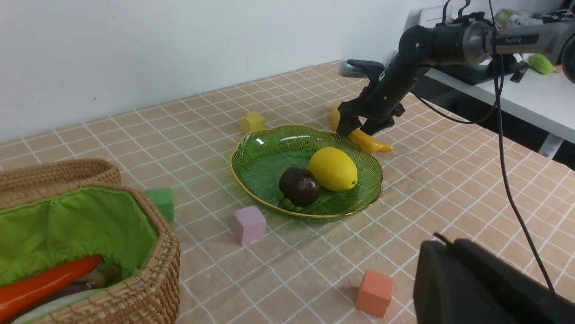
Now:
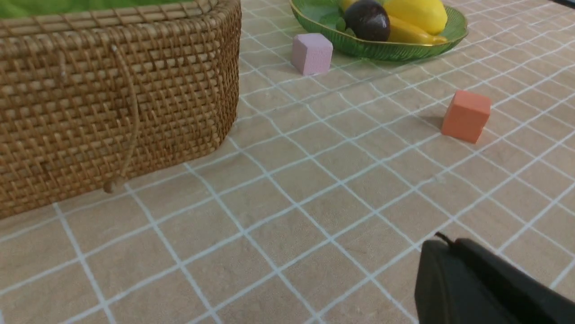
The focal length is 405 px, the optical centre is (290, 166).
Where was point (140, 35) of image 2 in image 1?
[92, 321]
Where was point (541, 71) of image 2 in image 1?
[446, 215]
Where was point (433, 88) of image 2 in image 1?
[352, 249]
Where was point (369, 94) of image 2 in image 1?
[297, 264]
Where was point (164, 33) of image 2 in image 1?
[112, 312]
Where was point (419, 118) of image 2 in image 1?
[338, 290]
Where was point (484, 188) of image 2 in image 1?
out of view
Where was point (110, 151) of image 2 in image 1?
out of view
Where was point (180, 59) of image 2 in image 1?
[126, 322]
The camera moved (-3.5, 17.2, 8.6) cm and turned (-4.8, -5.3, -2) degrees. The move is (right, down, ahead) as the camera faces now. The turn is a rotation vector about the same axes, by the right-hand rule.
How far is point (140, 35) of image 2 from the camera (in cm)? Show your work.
Match in image 1: (92, 321)
Lens distortion: small
Without the rotation = (92, 321) rotated by (4.8, 5.3, 2) degrees = (137, 272)
Shift in y = 272 - 35 = 237 px
Pixels from centre = 272 - 166 = 106 px
Depth = (focal length · move down - pixels from centre · move ahead) / shift = (405 · 17.2 - 106 · 8.6) / 237 = (6966 - 911.6) / 237 = 6054.4 / 237 = 25.5 cm
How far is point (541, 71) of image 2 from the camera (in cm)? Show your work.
Match in image 1: (446, 215)
Lens distortion: small
Without the rotation = (446, 215) rotated by (4.8, 5.3, 2) degrees = (488, 188)
Shift in y = 188 - 71 = 117 px
Pixels from centre = 188 - 166 = 22 px
Depth = (focal length · move down - pixels from centre · move ahead) / shift = (405 · 17.2 - 22 · 8.6) / 117 = (6966 - 189.2) / 117 = 6776.8 / 117 = 57.9 cm
